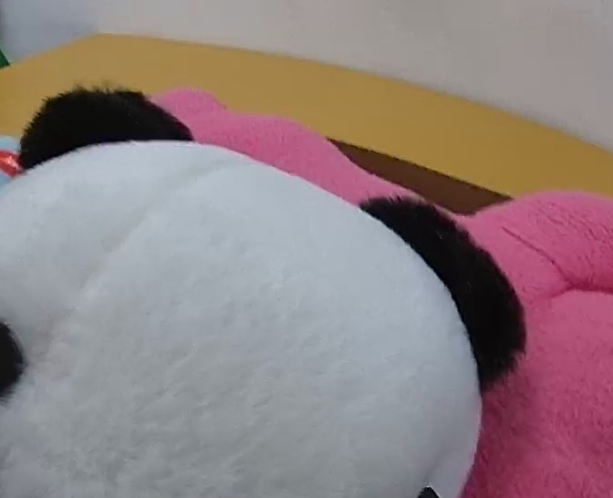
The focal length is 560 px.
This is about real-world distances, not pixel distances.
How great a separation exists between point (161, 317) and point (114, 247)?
1.6 cm

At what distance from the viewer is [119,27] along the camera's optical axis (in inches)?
35.39

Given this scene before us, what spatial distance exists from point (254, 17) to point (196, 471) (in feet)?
2.582

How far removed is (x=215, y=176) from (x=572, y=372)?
0.120m

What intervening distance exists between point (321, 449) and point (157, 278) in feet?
0.144

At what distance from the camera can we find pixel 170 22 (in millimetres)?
851

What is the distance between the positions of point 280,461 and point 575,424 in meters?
0.097

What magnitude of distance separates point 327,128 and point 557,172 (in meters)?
0.245

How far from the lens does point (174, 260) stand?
102mm

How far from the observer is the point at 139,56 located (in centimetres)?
78.7

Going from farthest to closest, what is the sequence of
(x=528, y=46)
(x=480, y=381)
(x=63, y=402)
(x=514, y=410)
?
(x=528, y=46) > (x=514, y=410) > (x=480, y=381) > (x=63, y=402)

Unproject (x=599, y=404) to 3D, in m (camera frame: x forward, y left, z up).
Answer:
(0.146, -0.089, -0.041)

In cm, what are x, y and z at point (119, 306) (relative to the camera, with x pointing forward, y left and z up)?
(9.8, 3.4, -1.0)

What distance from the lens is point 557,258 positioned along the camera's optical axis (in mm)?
202

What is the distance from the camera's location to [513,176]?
520 millimetres

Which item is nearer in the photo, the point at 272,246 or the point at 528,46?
the point at 272,246

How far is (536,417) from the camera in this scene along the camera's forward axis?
5.93 inches

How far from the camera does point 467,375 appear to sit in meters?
0.122

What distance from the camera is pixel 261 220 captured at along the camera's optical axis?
0.363 ft

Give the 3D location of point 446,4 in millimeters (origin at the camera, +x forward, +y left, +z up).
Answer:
(651, -186, 311)

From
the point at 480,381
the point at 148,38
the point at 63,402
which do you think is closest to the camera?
the point at 63,402

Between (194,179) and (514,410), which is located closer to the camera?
(194,179)
